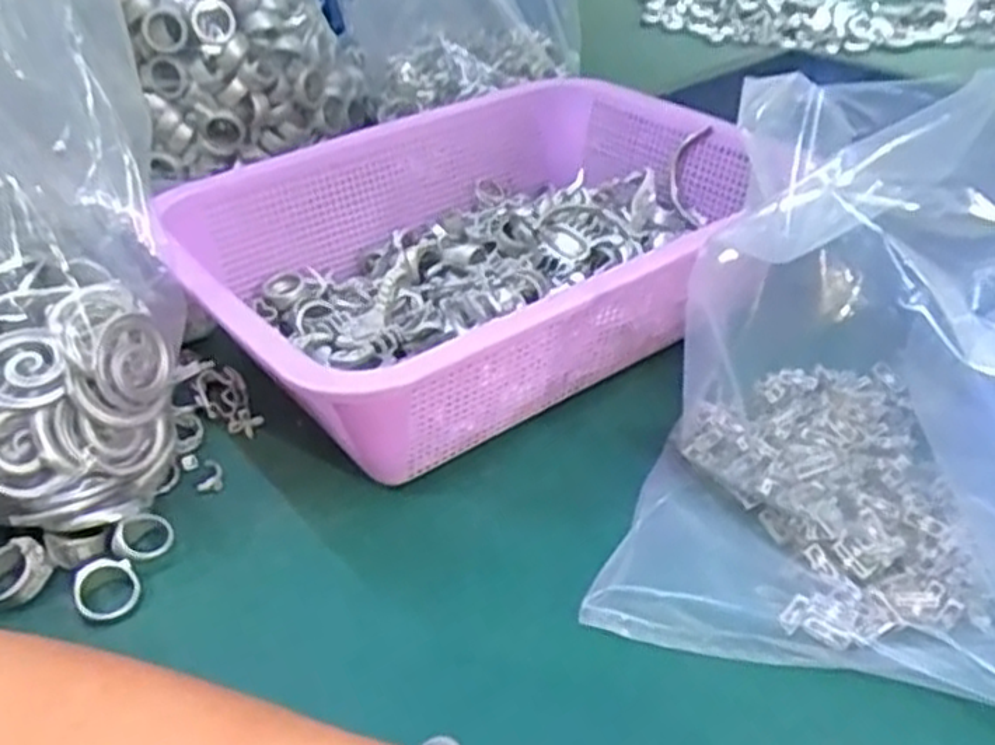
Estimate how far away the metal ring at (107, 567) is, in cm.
35.5
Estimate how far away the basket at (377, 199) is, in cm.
48.7
